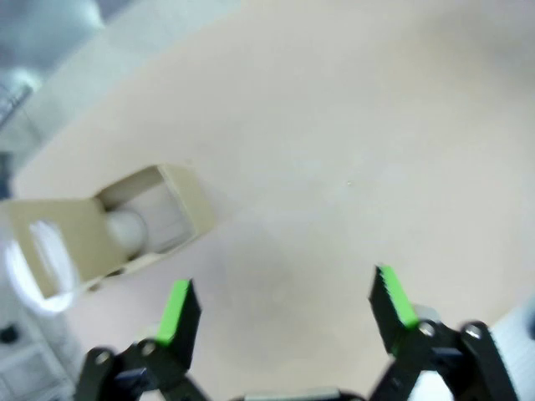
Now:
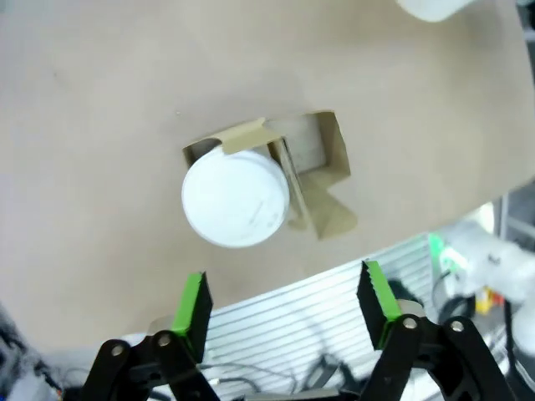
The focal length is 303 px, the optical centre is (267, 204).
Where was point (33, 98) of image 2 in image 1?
[164, 185]
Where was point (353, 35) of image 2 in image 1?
[477, 70]
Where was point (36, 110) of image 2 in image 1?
[170, 199]
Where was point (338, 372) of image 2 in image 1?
out of view
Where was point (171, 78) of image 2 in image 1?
[333, 144]
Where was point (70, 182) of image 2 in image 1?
[229, 276]
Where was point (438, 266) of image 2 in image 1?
out of view
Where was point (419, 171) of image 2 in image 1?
out of view
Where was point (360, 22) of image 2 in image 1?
[477, 55]
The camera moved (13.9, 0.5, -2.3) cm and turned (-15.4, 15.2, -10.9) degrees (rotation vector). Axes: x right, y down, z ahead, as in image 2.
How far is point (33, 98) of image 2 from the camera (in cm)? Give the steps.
Match in image 1: (164, 185)
Lens distortion: too large to triangulate
Depth ≈ 34.0 cm
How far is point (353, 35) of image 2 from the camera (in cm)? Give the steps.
Match in image 1: (477, 70)
Lens distortion: too large to triangulate
Depth ≈ 38.8 cm
